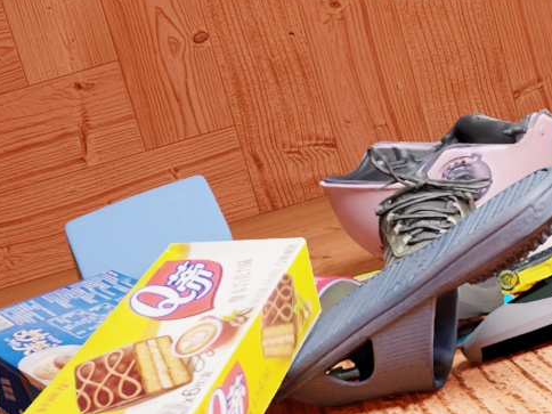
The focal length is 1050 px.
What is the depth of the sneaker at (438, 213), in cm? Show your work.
Edge pixels: (369, 150), (499, 305)
True span across the line of sight ~ 16.4 cm
Span in pixels = sqrt((499 - 369)**2 + (305 - 150)**2) = 202 px
Distance from the camera = focal length * true span / span in pixels = 1050 * 16.4 / 202 = 85.2 cm
